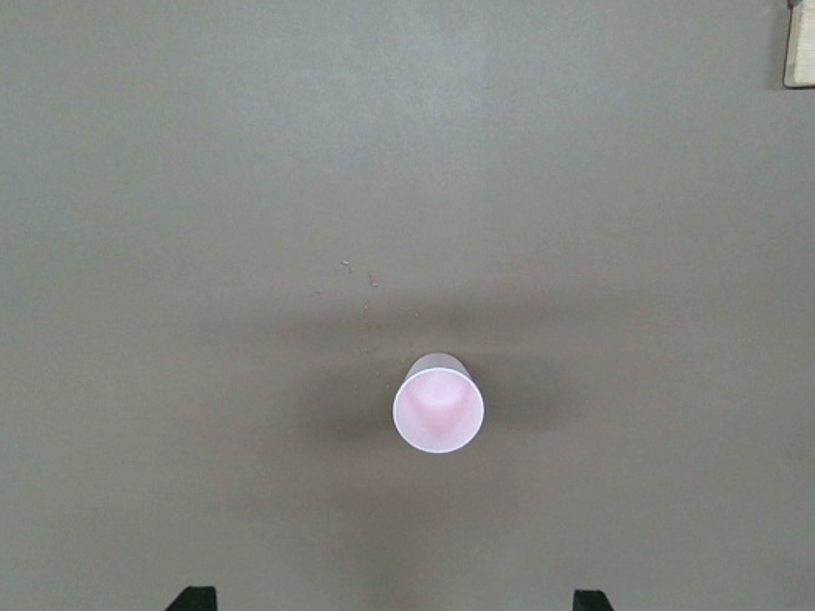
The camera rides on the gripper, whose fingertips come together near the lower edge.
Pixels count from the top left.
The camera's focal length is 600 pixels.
to reach the pink cup at x=440, y=400 the gripper should move how much each direction in its frame
In cm, please.
=> 1.3 cm right / 0.5 cm up / 39.4 cm forward
